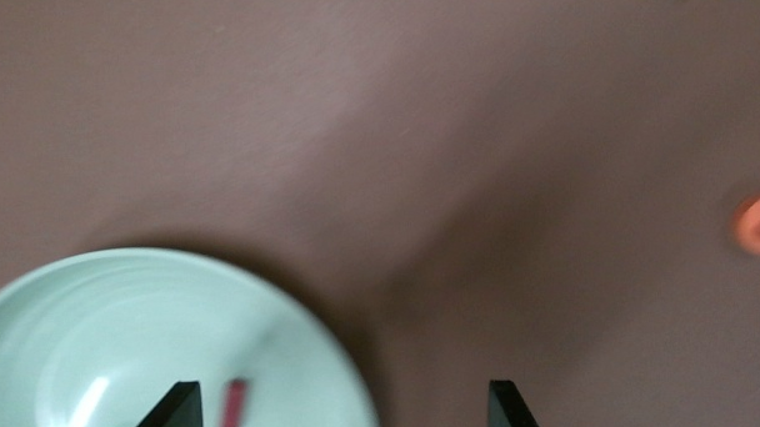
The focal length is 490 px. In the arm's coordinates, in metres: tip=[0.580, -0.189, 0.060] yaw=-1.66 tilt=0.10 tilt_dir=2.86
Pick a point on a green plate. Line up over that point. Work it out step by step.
Green plate: pixel (83, 342)
Going straight down, the gripper lands at: (358, 313)
Offset right in the picture ≈ -0.130 m
Offset up in the picture ≈ -0.011 m
Picture right, in the arm's axes = (cos(yaw), sin(yaw)) = (cos(-1.66), sin(-1.66)) = (-0.089, -0.996)
Picture up, in the arm's axes = (-sin(yaw), cos(yaw)) = (0.996, -0.089)
Move = offset right × picture right + offset up × picture up = -0.130 × (-0.089, -0.996) + (-0.011) × (0.996, -0.089) = (0.001, 0.130) m
New position = tip + move = (0.580, -0.189) + (0.001, 0.130) = (0.581, -0.059) m
Length of the move = √(0.001² + 0.130²) = 0.130 m
Lined up to begin with (within 0.02 m)? 0.130 ≥ 0.02, so no
